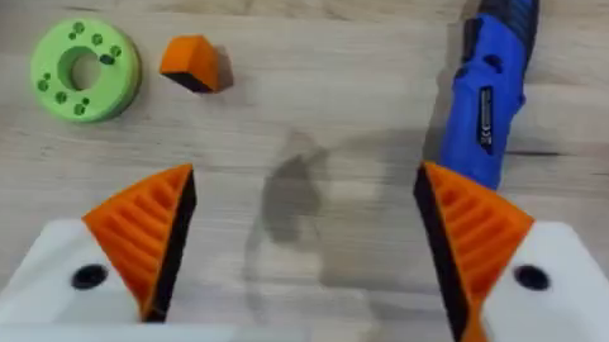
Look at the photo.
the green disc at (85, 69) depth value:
40.1 cm.
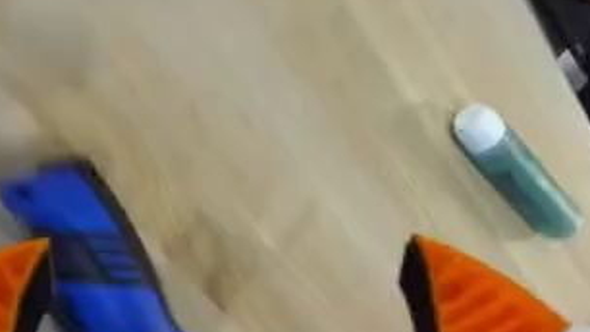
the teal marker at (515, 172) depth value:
49.9 cm.
